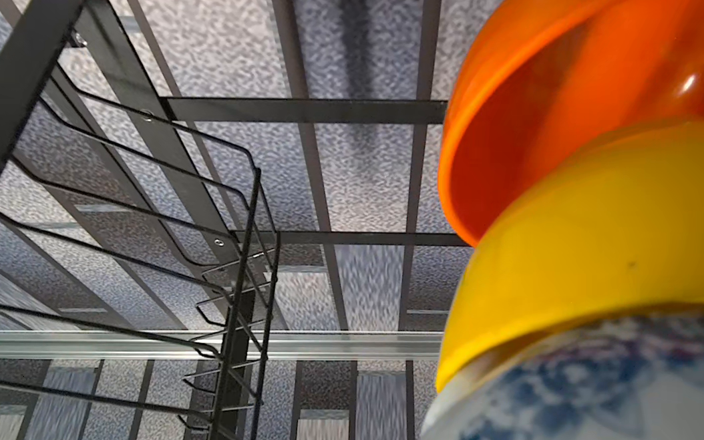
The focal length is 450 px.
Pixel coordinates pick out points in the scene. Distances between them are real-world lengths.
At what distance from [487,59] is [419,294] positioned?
1.683 feet

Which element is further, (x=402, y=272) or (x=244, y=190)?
(x=402, y=272)

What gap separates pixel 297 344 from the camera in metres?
0.728

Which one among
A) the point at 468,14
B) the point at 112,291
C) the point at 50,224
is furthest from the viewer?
the point at 112,291

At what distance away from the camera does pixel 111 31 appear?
18.3 cm

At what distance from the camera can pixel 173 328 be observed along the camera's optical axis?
2.405 feet

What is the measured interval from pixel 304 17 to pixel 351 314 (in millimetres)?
439

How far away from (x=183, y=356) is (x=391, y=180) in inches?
20.10

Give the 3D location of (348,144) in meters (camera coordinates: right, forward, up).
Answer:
(-0.001, 0.397, 0.057)

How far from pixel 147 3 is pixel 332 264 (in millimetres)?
321

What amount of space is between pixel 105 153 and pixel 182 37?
0.498 ft

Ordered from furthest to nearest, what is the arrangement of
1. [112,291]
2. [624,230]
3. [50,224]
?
[112,291] → [50,224] → [624,230]

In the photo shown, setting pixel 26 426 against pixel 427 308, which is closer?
pixel 427 308

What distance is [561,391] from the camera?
58 millimetres

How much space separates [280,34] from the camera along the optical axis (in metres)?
0.322

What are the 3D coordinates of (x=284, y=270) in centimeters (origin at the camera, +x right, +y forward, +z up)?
(-8.5, 57.5, -6.4)

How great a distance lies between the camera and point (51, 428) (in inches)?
27.55

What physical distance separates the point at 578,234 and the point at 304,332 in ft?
2.258

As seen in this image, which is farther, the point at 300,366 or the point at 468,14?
the point at 300,366

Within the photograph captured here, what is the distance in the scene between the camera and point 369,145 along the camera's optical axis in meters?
0.397

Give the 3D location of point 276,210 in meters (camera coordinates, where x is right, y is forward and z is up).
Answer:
(-0.078, 0.479, 0.006)

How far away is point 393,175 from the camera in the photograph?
42.6 cm

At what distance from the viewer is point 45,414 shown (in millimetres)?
712
